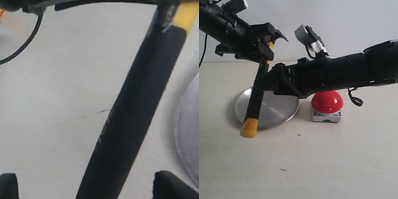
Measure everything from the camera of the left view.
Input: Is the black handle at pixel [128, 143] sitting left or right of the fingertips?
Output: right
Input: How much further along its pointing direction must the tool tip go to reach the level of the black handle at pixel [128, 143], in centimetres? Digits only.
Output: 1.0
